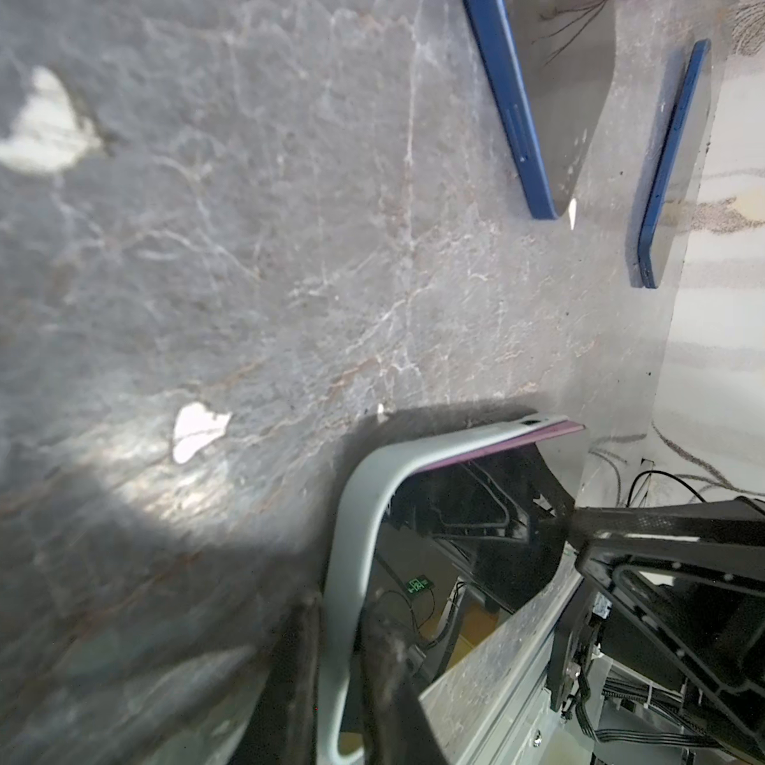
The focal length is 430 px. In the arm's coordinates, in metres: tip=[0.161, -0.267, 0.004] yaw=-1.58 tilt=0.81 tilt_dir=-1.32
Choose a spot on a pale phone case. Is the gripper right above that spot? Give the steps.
Pale phone case: pixel (350, 530)
Where the gripper would land: (327, 624)
Gap right in the image: about 0.007 m
Gap up in the image: about 0.019 m
Image right, in the arm's axes = (cos(yaw), sin(yaw)) = (cos(-1.58), sin(-1.58)) = (-0.009, -1.000)
Image up, in the arm's axes = (-sin(yaw), cos(yaw)) = (1.000, -0.009)
Move = gap right * image right + gap up * image up = 0.007 * (-0.009, -1.000) + 0.019 * (1.000, -0.009) = (0.019, -0.007) m
New position = tip + move = (0.161, -0.267) + (0.019, -0.007) = (0.180, -0.274) m
Length of the move = sqrt(0.019^2 + (-0.007)^2) = 0.02025 m
Lined up (within 0.02 m)? 0.02025 >= 0.02, so no
